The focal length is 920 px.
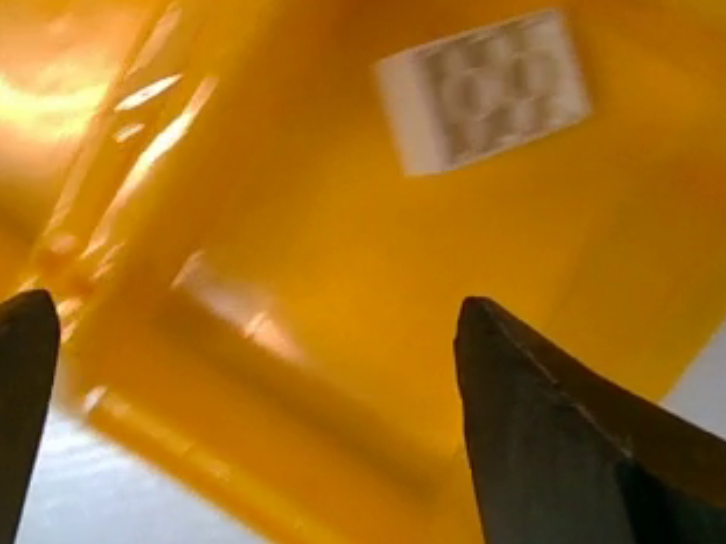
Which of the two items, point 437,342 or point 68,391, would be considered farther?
point 437,342

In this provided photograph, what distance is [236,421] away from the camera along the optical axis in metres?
0.253

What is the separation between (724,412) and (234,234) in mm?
147

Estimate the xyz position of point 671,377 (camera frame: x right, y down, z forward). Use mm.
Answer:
(61, 20, 189)

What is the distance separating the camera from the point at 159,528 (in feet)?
0.968

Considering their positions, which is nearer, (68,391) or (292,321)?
(68,391)

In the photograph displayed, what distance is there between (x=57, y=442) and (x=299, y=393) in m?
0.083

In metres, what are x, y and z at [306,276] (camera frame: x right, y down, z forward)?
(-0.017, 0.001, 0.269)

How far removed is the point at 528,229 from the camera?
26.0 centimetres

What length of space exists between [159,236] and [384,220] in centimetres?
7.9

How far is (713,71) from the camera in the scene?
0.214m

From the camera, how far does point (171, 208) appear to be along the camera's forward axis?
19.7 cm

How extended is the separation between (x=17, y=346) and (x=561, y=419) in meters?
0.077

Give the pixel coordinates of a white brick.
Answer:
(484, 92)

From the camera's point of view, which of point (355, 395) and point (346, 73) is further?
point (355, 395)

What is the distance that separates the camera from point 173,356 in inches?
10.41

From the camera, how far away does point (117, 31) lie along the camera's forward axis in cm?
25.9

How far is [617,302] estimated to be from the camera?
226 mm
